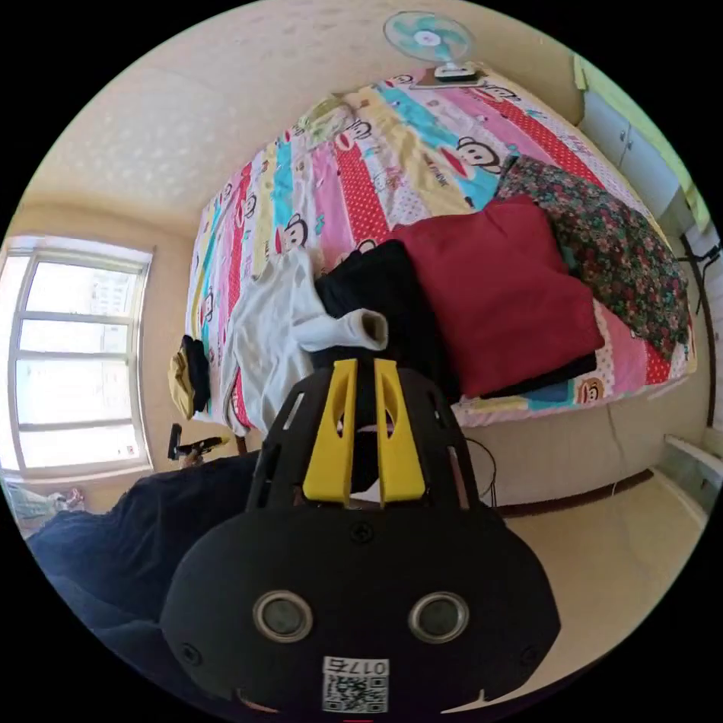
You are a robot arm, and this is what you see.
Now find how far the black garment at (392, 300) is from the red cushion at (498, 292). Measure in mm. Use a full sentence.
The Euclidean distance from the red cushion at (498, 292) to the black garment at (392, 300) measures 144 mm.
Is the black garment at (392, 300) in excess of 600 mm from the lens?
no
How much greater is the camera distance to the red cushion at (498, 292) than to the point at (303, 445) in mm? Use a full sentence.
In this image, the red cushion at (498, 292) is behind the point at (303, 445) by roughly 149 mm.
What's the camera's distance to the point at (440, 364) in mm? Use a full sentence.
From the viewpoint of this photo, the point at (440, 364) is 282 mm away.
The point at (418, 206) is it farther from camera than the point at (486, 287)?
yes
What distance is there between the point at (303, 445) and the point at (418, 206) in mm? Use a full sentence.
The vector from the point at (303, 445) to the point at (418, 206) has a length of 518 mm.
What's the camera depth reading for the point at (234, 199) in mm? Use a full sentence.
The point at (234, 199) has a depth from the camera of 848 mm.
Quick one: depth of the point at (410, 429) in mm? Use a full sentence.
Measured from the camera, the point at (410, 429) is 78 mm away.
